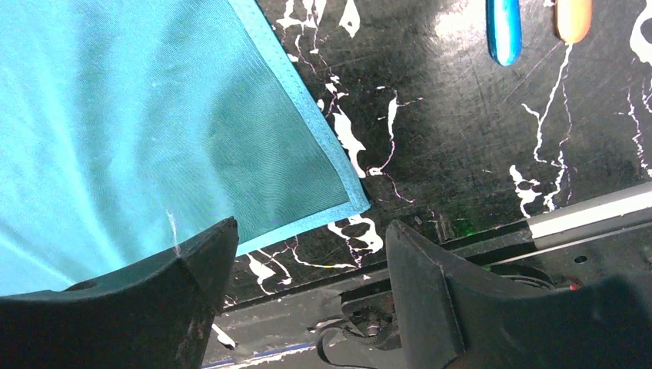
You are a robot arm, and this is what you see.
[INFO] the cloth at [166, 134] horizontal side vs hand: Left.
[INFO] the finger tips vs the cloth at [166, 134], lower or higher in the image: Lower.
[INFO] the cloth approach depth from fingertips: 50 mm.
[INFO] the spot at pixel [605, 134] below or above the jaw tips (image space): Above.
